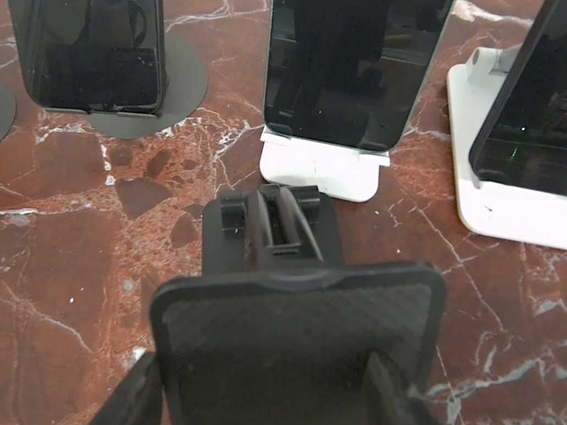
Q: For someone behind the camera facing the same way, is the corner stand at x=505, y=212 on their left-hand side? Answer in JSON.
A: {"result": "no"}
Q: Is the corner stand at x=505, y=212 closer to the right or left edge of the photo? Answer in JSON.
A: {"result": "right"}
